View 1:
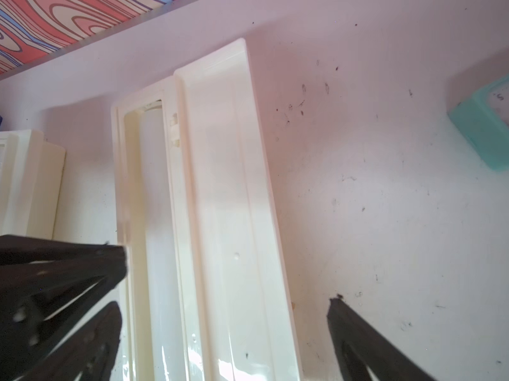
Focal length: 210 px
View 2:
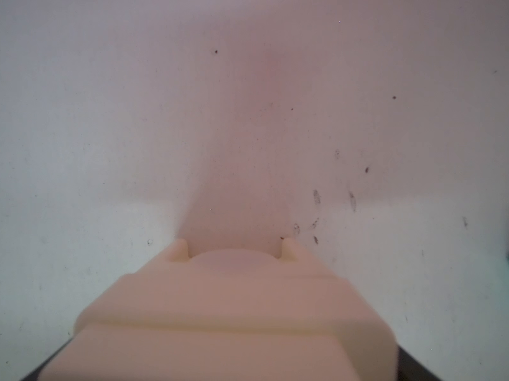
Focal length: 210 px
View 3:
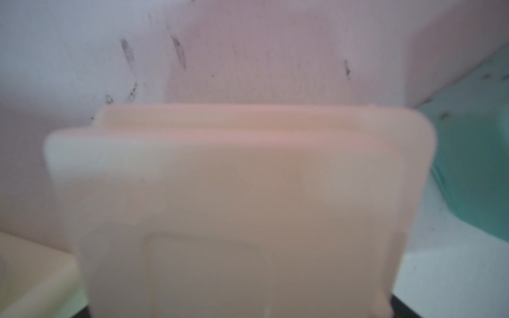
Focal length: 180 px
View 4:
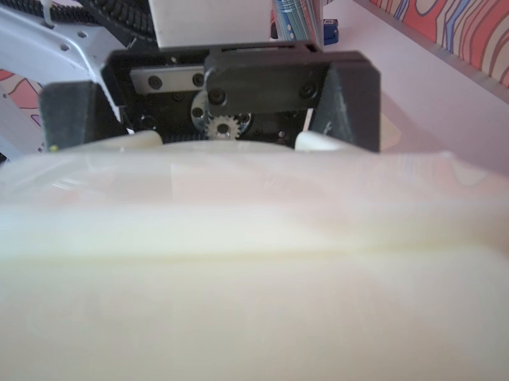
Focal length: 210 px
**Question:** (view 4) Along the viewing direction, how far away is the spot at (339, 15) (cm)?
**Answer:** The spot at (339, 15) is at a depth of 55.1cm.

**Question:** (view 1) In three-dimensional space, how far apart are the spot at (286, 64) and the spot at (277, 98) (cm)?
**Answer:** The distance from the spot at (286, 64) to the spot at (277, 98) is 4.1cm.

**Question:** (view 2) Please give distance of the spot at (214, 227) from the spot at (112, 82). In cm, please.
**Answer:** Measured point to point, the spot at (214, 227) and the spot at (112, 82) are 11.5cm apart.

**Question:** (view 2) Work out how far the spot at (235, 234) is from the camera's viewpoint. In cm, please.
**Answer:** The spot at (235, 234) sits 14.7cm from the camera.

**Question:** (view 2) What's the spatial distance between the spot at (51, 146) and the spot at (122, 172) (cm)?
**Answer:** The estimated distance from the spot at (122, 172) to the spot at (51, 146) is 5.2cm.

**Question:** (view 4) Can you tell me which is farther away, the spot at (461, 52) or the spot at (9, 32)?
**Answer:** Given the spot at (461, 52) and the spot at (9, 32), the farther one from the lens is the spot at (461, 52).

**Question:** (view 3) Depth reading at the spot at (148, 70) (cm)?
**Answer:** The image puts the spot at (148, 70) at a depth of 8.6cm.

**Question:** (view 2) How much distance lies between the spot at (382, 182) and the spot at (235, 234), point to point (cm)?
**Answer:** The estimated distance from the spot at (235, 234) to the spot at (382, 182) is 10.4cm.

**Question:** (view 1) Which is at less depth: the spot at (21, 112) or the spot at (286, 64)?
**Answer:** Of the two, the spot at (21, 112) and the spot at (286, 64), the one nearest the camera is the spot at (286, 64).

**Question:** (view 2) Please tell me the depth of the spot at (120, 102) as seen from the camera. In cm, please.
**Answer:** Looking through the camera, the spot at (120, 102) is about 13.7cm away.

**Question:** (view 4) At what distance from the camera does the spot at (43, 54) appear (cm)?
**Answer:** From the lens, the spot at (43, 54) is about 17.1cm away.

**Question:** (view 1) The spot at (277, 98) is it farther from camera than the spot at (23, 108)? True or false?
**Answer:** false

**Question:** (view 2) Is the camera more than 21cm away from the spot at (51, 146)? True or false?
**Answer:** false

